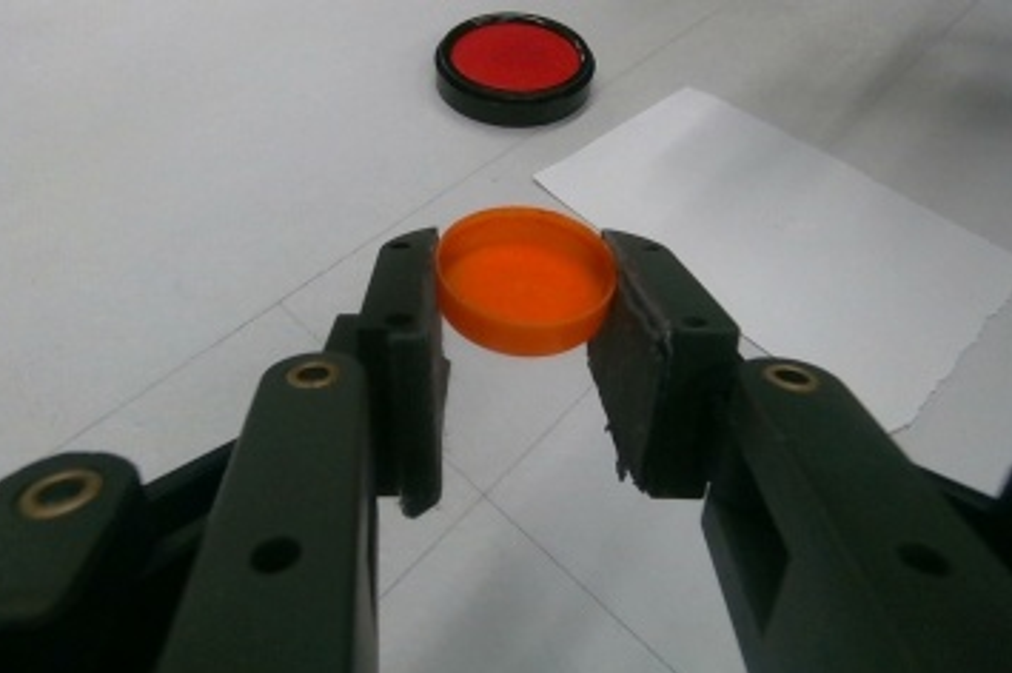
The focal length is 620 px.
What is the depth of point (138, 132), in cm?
24.8
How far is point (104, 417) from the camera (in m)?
0.174
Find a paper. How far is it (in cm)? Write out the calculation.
Pixel: (859, 286)
Edges: (618, 128), (963, 350)
Span in the image = sqrt((963 - 618)^2 + (350 - 128)^2) = 410 px
Real span: about 14.7 cm
Depth = focal length * real span / span in the image = 620 * 14.7 / 410 = 22.2 cm
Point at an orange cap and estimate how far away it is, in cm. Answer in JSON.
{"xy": [523, 306], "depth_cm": 8.6}
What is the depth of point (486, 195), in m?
0.233
